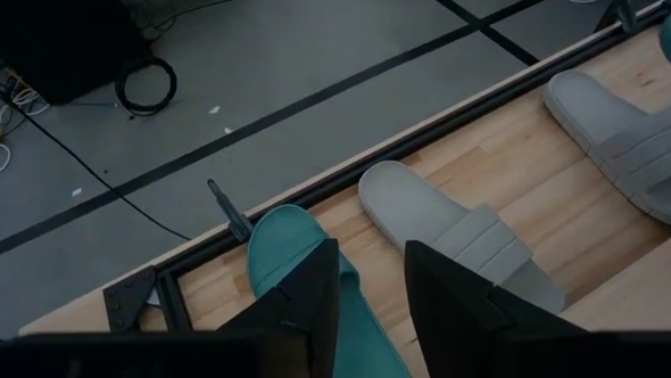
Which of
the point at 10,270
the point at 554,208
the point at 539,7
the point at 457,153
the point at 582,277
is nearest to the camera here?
the point at 582,277

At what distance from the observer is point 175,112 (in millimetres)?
1855

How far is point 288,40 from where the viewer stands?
2.105 meters

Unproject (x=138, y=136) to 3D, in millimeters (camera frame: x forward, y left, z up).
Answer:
(1787, 954, 256)

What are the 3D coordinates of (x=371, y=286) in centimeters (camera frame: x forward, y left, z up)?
(41.8, -4.1, -11.1)

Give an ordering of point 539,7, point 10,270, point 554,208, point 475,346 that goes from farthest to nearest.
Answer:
1. point 539,7
2. point 10,270
3. point 554,208
4. point 475,346

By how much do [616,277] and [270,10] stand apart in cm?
241.7

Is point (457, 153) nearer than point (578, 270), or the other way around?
point (578, 270)

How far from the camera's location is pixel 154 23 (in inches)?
86.63

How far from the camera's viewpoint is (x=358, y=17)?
2169 millimetres

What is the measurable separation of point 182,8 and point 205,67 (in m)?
0.616

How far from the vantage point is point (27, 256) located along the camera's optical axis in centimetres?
147.9

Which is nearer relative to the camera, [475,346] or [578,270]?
[475,346]

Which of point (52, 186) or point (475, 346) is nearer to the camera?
point (475, 346)

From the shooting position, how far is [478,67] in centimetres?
184.0

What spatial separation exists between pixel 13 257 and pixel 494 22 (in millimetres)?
2563

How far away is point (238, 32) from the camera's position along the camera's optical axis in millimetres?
2184

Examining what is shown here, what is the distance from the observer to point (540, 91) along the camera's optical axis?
1.827 ft

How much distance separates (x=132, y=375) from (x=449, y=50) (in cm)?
212.5

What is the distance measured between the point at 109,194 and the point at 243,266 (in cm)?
146.0

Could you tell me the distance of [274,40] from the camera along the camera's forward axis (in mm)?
2115

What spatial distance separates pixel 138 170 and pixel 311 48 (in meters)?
1.094

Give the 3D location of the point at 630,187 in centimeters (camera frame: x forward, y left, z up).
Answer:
(43.0, -35.2, 0.2)
